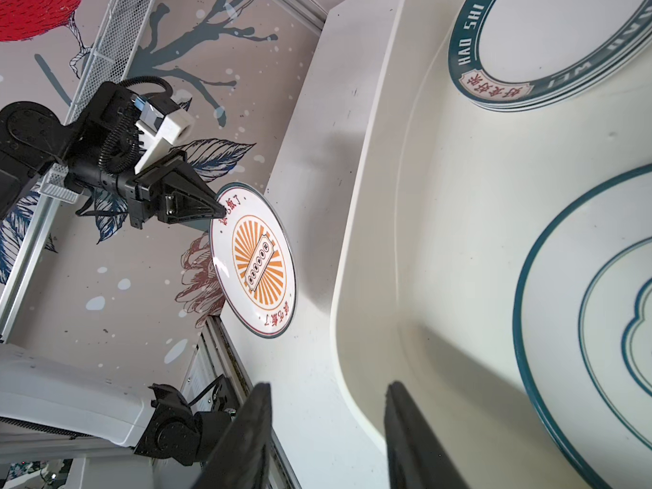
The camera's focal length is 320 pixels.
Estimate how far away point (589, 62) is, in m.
0.227
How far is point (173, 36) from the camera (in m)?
0.655
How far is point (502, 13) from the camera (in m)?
0.309
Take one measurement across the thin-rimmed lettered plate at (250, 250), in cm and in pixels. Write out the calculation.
True size ≈ 17.8 cm
Edge pixels: (231, 183), (273, 336)
Size in pixels = √((273 - 231)² + (336 - 183)²) = 159 px
